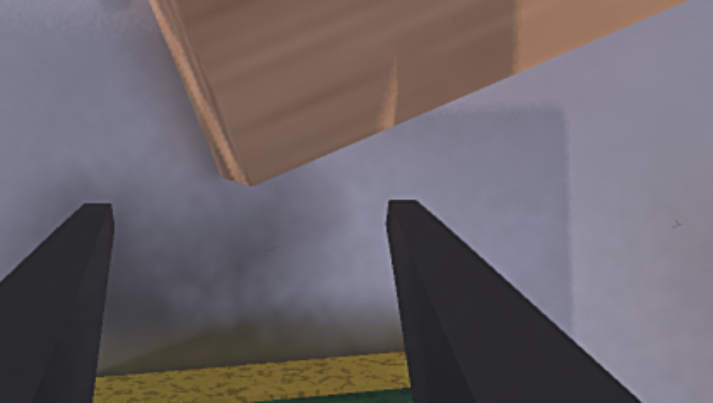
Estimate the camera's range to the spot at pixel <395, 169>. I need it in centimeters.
around 17.0 cm
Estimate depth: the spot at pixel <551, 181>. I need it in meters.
around 0.182 m
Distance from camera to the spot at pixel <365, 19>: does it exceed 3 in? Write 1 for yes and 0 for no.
1
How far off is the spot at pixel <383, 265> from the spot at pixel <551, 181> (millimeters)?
around 44 mm
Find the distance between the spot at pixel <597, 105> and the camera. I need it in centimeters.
around 18.4 cm
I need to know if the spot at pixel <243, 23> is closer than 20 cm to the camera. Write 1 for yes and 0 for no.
1
